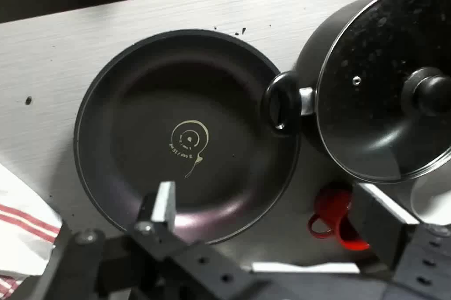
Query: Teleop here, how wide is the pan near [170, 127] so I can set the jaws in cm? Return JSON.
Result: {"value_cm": 29.7}
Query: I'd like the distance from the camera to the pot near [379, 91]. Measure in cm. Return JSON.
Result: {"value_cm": 39.5}
